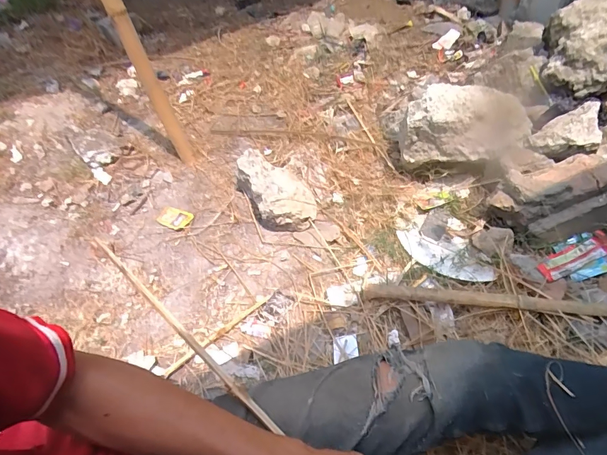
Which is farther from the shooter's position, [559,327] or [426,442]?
[559,327]

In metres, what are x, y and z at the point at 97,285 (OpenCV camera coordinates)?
(-0.541, 0.158, 1.039)

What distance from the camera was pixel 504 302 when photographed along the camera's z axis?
773 millimetres

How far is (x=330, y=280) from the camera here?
98.2cm

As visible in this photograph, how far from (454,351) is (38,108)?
1.694 meters

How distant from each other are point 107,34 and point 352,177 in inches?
54.60

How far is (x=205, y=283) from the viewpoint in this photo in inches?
39.75

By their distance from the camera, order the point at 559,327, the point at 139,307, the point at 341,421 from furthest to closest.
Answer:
1. the point at 139,307
2. the point at 559,327
3. the point at 341,421

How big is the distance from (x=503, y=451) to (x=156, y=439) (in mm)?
565

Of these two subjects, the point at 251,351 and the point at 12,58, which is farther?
the point at 12,58

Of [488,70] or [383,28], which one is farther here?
[383,28]

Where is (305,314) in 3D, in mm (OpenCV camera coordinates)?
(8, 211, 898)

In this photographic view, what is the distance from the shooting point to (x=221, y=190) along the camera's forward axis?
122.3 cm

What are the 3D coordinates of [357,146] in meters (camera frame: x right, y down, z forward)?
(0.180, -0.262, 1.225)

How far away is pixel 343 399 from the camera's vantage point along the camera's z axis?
464mm

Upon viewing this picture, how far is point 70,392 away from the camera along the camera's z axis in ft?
1.206

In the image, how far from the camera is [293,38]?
186.4cm

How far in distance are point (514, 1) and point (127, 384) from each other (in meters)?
1.927

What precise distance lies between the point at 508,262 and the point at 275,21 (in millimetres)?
1623

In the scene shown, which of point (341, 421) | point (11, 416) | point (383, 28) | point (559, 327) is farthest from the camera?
point (383, 28)

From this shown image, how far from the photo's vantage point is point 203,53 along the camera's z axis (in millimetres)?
1718

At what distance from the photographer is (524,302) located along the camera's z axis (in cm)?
75.8

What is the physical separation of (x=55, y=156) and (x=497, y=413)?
1.516 m
